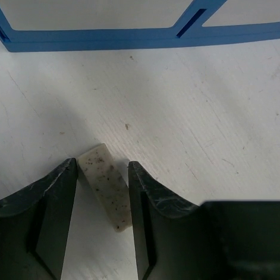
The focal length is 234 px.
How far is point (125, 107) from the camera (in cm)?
15.7
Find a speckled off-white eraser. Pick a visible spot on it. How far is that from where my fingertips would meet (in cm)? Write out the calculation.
Where the fingertips would meet: pixel (101, 166), depth ≈ 14.9 cm
Speckled off-white eraser: pixel (105, 185), depth ≈ 14.4 cm
Forward = object depth - fingertip depth = 14.4 - 14.9 = -0.5 cm
Right of the fingertips ≈ 0.3 cm
Down from the fingertips ≈ 1.1 cm
Distance = sqrt(forward^2 + right^2 + down^2) = sqrt((-0.5)^2 + 0.3^2 + 1.1^2) = 1.2 cm
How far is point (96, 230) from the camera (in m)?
0.152
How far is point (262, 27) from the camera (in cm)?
14.4
